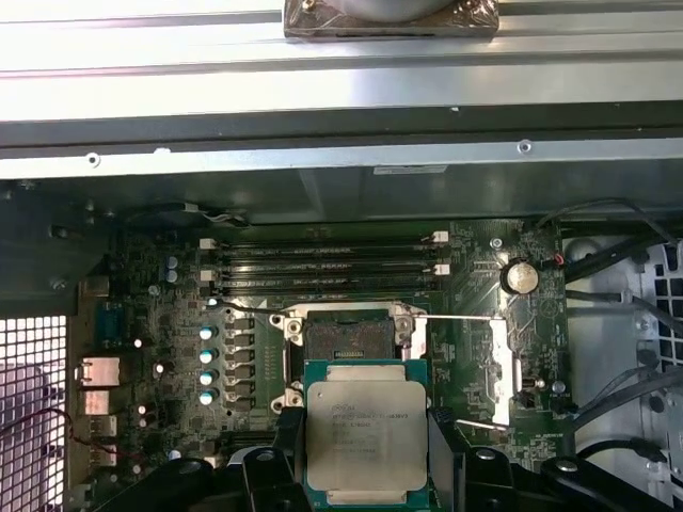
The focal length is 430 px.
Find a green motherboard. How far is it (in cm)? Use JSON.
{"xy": [160, 352], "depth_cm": 27.8}
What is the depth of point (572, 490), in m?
0.098
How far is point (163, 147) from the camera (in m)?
0.135
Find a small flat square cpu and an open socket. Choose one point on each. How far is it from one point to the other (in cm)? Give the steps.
Small flat square cpu: at (366, 443), depth ≈ 15.0 cm
Open socket: at (347, 339), depth ≈ 27.3 cm
Offset in the image plane ≈ 1.5 cm
Depth offset = 27.3 - 15.0 = 12.3 cm
Total distance = sqrt(offset in the image plane^2 + depth offset^2) = sqrt(1.5^2 + 12.3^2) = 12.4 cm
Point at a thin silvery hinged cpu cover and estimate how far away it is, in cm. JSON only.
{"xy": [504, 368], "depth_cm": 22.8}
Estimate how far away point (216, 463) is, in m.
0.255
